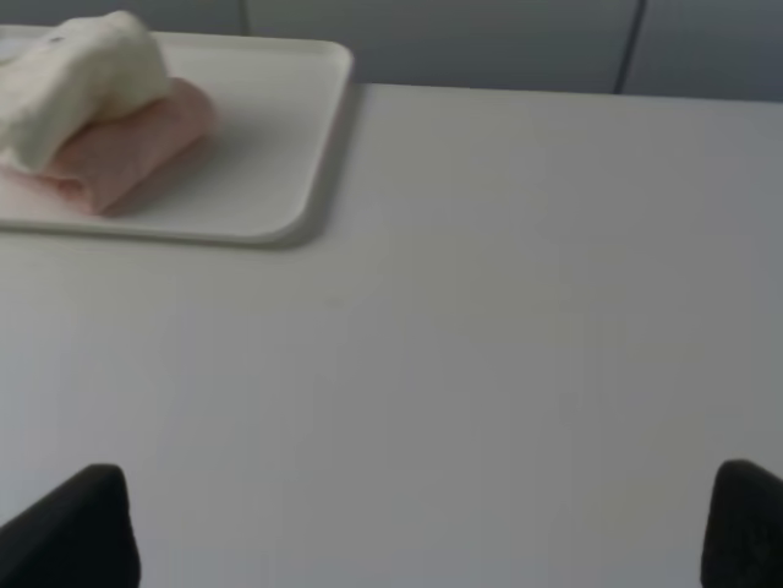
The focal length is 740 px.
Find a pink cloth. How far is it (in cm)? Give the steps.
Location: (110, 158)
Edges: (60, 197), (198, 89)
Apparent size = sqrt((198 - 60)^2 + (197 - 89)^2) = 175 px
Physical size ≈ 12.9 cm
Depth = focal length * physical size / apparent size = 740 * 12.9 / 175 = 54.5 cm
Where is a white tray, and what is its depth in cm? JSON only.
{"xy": [240, 189], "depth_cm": 55.0}
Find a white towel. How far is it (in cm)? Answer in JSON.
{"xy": [96, 70], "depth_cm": 48.3}
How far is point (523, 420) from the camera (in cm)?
41.4
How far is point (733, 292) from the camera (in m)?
0.47
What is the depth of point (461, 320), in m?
0.46
